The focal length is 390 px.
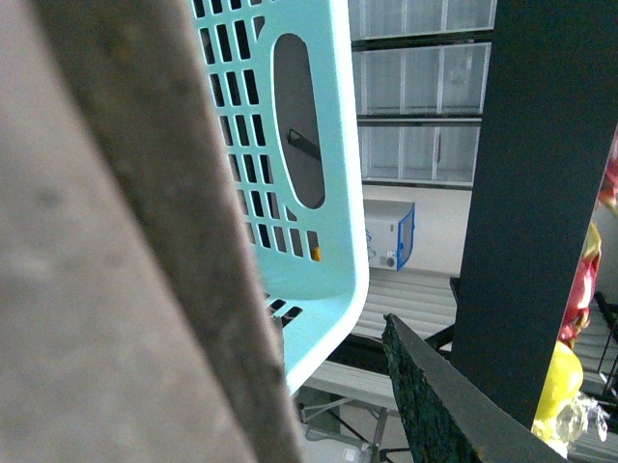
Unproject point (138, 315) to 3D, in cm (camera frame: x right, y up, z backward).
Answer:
(-2.7, -1.3, -6.2)

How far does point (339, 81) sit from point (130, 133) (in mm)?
168

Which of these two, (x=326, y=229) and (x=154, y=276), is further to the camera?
(x=326, y=229)

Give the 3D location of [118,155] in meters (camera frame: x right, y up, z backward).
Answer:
(-0.030, 0.013, -0.060)

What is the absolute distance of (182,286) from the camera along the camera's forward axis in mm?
67

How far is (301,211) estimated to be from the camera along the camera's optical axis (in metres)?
0.26

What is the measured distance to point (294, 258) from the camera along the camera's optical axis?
28.5 cm

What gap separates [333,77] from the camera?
207mm

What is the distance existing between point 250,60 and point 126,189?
0.20 m

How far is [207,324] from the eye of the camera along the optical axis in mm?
71

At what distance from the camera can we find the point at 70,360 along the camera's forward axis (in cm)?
5.6

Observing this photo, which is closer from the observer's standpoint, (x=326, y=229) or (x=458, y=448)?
(x=458, y=448)

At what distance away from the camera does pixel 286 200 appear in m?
0.27

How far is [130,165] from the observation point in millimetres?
61

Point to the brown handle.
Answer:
(198, 193)

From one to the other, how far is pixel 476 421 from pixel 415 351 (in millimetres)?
20
